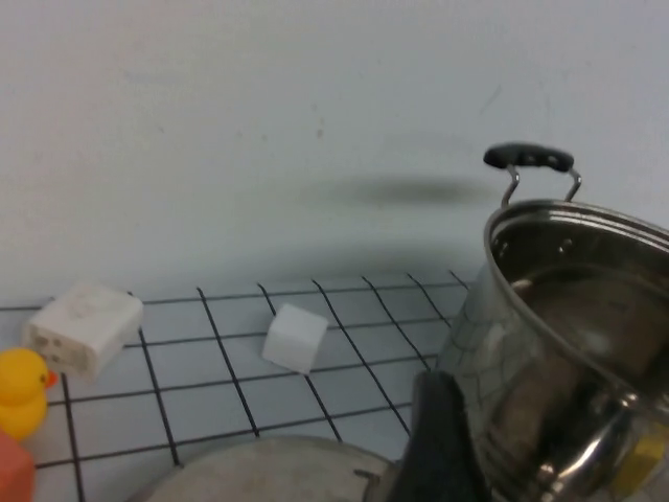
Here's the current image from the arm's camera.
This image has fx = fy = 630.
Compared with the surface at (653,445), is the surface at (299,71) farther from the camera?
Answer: yep
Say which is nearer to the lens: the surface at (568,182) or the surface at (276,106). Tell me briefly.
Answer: The surface at (276,106) is closer to the camera.
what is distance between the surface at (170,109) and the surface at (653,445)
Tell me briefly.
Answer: About 13.0 inches, straight-line.
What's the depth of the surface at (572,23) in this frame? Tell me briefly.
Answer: Somewhere near 19.9 inches.
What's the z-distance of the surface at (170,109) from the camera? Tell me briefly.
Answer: The surface at (170,109) sits about 16.1 inches away.
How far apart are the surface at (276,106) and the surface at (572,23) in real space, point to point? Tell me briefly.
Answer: approx 9.9 inches
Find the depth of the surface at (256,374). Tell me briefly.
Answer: Looks like 16.6 inches.
